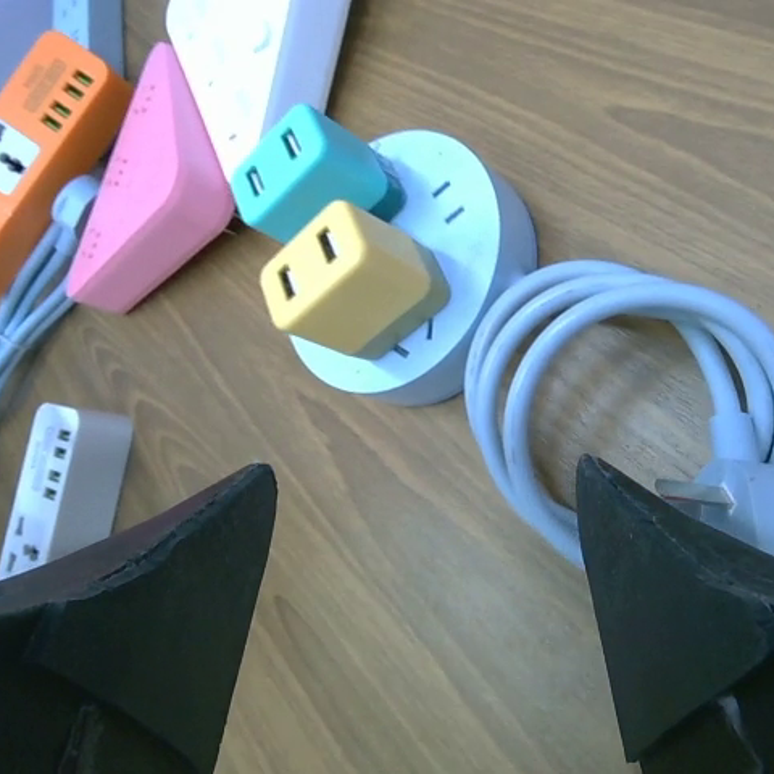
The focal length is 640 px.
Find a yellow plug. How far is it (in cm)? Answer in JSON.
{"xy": [350, 278], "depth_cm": 18.0}
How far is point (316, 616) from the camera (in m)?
0.256
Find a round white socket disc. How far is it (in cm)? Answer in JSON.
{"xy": [478, 210], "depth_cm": 21.0}
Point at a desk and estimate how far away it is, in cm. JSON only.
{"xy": [766, 129], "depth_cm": 19.1}
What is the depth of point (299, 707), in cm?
25.3
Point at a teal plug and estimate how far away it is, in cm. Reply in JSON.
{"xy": [302, 170], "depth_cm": 19.5}
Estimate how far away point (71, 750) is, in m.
0.072
